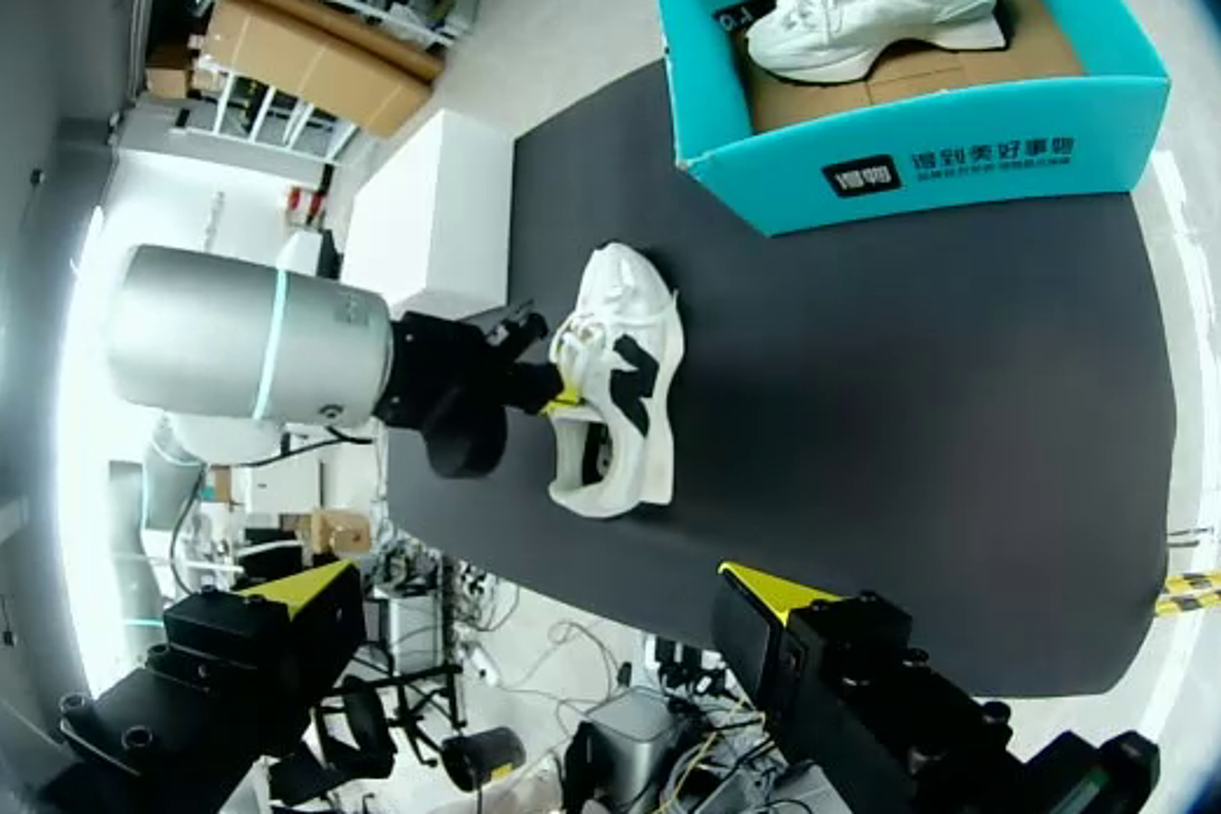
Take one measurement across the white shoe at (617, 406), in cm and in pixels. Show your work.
Physical span ~ 27.5 cm
Opposite edges: (617, 244), (617, 513)
Span in the image = 513 - 244 = 269 px
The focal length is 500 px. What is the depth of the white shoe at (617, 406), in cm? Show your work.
Depth = focal length * physical span / span in the image = 500 * 27.5 / 269 = 51.1 cm
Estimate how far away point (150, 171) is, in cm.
337.7
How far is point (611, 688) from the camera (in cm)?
142.4
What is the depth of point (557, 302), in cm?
64.7
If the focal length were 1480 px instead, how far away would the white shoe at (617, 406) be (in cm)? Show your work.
Depth = focal length * physical span / span in the image = 1480 * 27.5 / 269 = 151.3 cm
